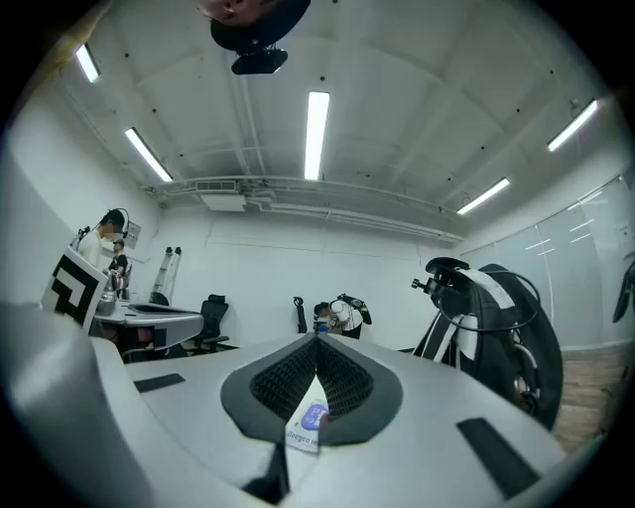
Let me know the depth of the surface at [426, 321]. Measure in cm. 308.5cm
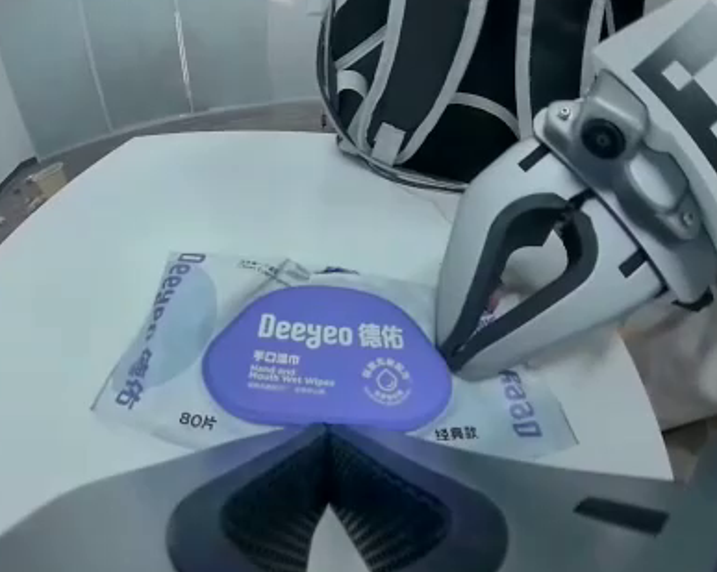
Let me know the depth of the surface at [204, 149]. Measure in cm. 32.7cm
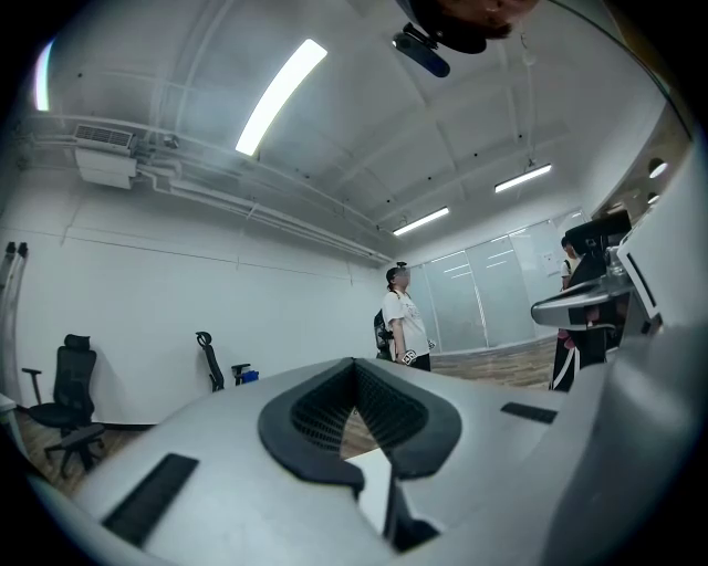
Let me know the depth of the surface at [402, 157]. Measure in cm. 273.6cm
